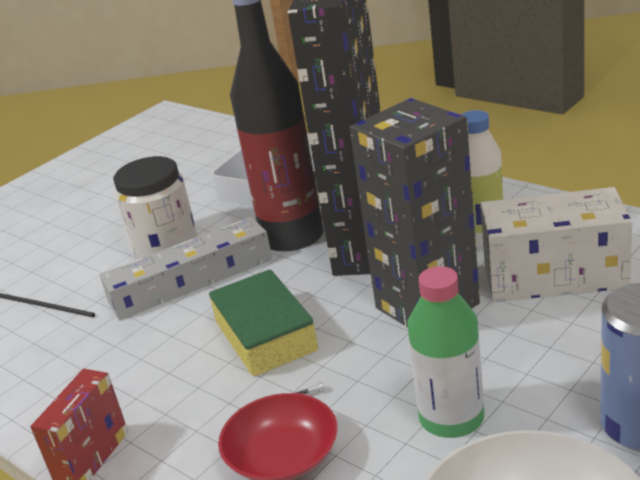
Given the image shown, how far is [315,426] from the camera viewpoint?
2.622 feet

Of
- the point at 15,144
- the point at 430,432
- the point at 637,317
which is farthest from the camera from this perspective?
the point at 15,144

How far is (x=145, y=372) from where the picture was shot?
0.914m

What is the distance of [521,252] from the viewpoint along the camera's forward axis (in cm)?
89.4

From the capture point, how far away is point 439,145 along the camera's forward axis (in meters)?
0.812

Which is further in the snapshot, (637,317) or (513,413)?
(513,413)

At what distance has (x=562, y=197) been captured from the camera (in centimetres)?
92.7

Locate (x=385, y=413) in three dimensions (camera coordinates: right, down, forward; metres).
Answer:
(0.058, 0.152, 0.813)

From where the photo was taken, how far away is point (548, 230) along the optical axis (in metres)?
0.881

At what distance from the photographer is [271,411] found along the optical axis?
0.816m

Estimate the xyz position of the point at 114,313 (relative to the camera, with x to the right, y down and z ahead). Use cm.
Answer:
(-22.4, 8.0, 101.1)

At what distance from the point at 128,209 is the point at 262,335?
26.9 cm

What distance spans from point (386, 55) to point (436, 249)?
3.078m

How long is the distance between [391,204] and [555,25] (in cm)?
233.2

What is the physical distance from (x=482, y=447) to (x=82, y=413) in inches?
13.04

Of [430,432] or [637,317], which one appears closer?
[637,317]

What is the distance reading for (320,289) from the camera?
0.992m
